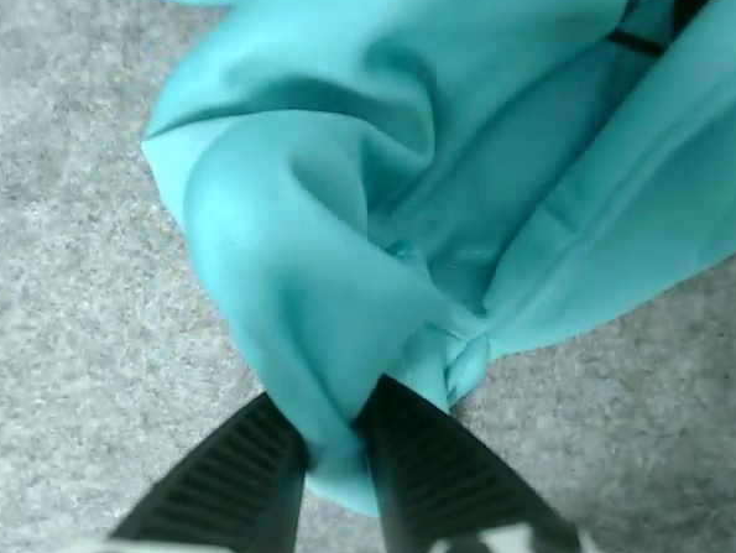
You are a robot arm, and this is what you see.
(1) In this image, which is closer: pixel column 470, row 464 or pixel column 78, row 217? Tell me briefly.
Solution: Pixel column 470, row 464, by the look of it.
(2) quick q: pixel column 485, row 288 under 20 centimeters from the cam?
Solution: Yep.
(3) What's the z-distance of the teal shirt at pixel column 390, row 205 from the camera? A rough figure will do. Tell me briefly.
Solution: Roughly 14 centimeters from the viewpoint.
